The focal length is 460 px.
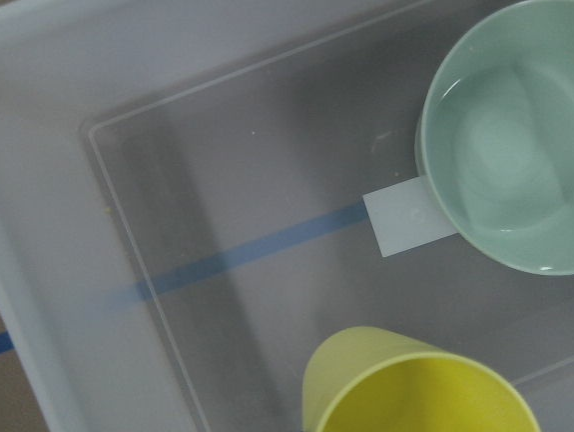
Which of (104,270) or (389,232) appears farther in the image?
(389,232)

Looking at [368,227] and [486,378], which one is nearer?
[486,378]

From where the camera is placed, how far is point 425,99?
0.791ft

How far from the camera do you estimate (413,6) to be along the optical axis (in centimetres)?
24.1

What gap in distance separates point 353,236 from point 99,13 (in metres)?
0.155

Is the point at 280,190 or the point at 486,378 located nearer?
the point at 486,378

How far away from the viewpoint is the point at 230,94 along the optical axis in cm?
23.8

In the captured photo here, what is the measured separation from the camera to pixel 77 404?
15.5 centimetres

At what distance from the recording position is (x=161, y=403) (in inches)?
8.97

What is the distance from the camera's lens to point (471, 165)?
245mm

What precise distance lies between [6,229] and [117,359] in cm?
7.8

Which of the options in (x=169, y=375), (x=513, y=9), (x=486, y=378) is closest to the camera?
(x=486, y=378)

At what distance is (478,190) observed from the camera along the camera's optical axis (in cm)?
24.6

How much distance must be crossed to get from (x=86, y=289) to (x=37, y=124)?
75 mm

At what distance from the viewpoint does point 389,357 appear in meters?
0.178

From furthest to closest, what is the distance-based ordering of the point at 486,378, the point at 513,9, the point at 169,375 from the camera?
1. the point at 169,375
2. the point at 513,9
3. the point at 486,378

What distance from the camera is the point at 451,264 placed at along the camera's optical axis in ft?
0.810

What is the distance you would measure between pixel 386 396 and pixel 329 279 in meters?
0.062

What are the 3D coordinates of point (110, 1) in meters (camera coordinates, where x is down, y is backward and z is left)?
(-0.069, -0.147, 0.057)

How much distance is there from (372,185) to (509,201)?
7.3 cm

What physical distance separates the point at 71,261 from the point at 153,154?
72 mm

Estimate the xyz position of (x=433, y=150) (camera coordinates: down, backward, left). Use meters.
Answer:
(-0.034, -0.244, -0.077)

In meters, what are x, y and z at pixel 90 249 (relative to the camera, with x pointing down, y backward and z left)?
(0.015, -0.212, 0.090)
